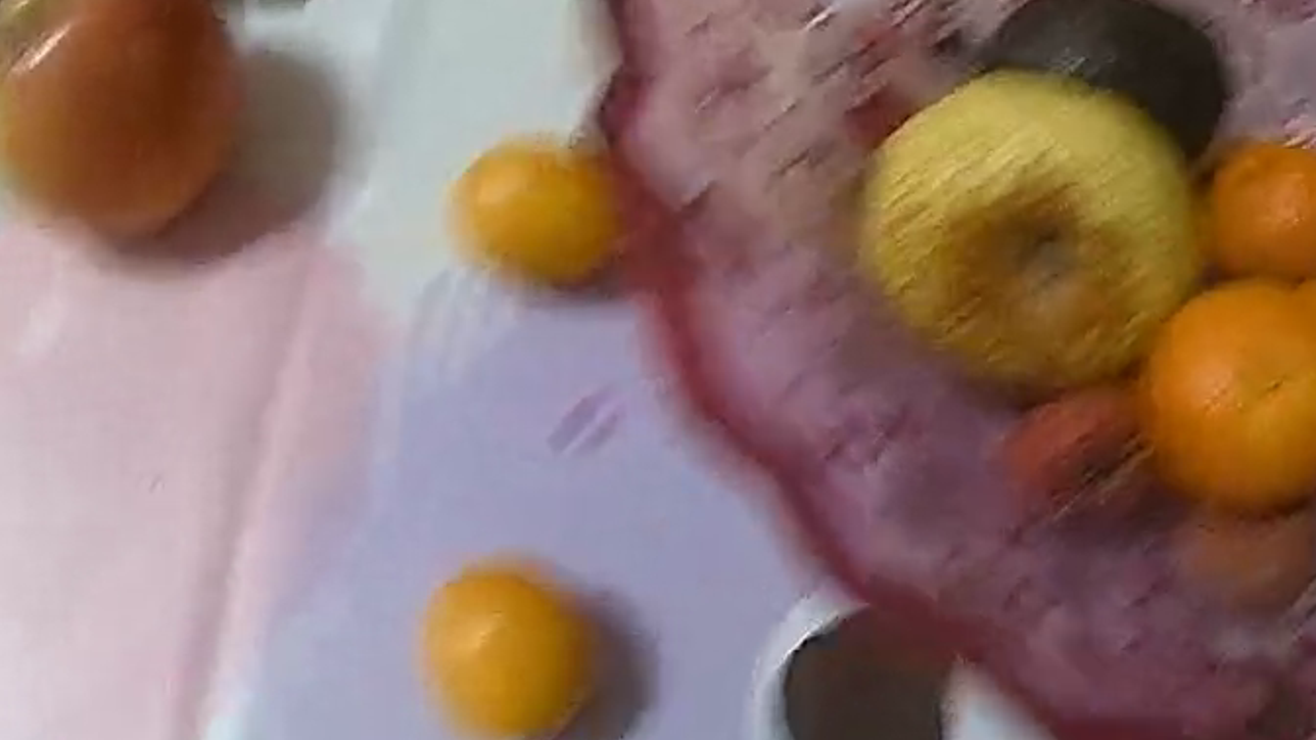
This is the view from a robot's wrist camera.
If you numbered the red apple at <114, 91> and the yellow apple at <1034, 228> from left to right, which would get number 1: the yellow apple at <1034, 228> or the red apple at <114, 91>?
the red apple
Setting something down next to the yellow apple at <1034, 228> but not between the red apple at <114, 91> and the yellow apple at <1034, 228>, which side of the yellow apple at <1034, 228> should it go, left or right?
right
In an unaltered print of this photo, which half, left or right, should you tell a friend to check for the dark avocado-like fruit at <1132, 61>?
right
